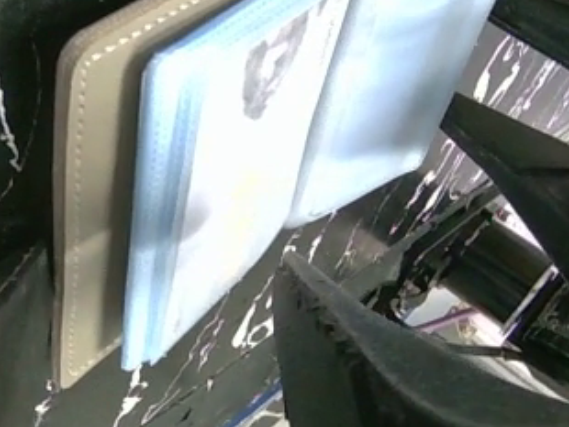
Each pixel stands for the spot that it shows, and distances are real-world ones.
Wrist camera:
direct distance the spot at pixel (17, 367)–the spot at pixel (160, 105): 4.8 cm
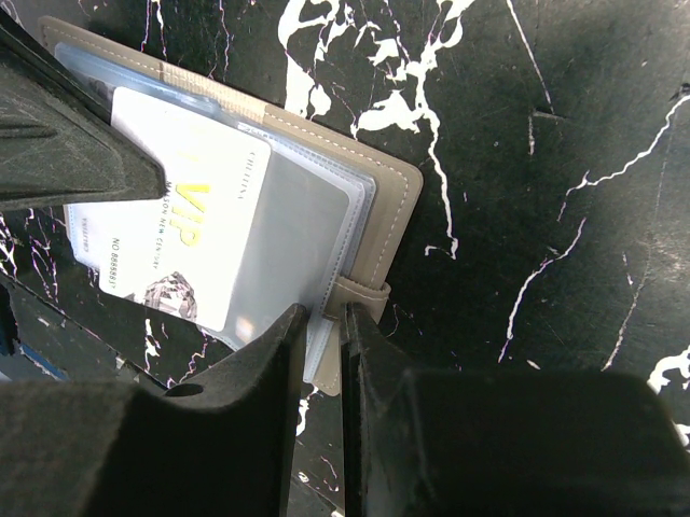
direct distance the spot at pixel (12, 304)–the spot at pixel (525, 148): 35.8 cm
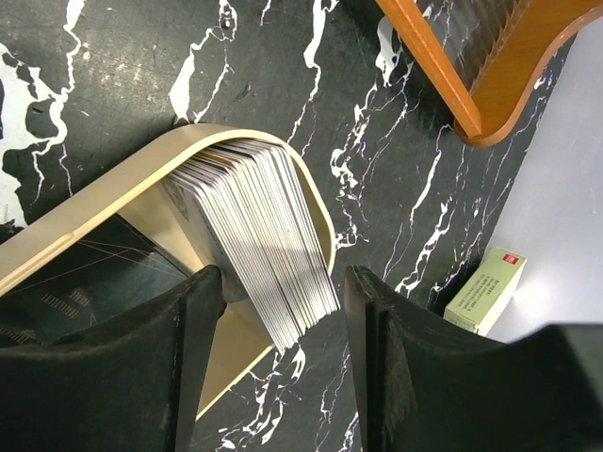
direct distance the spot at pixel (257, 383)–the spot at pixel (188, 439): 15.4 cm
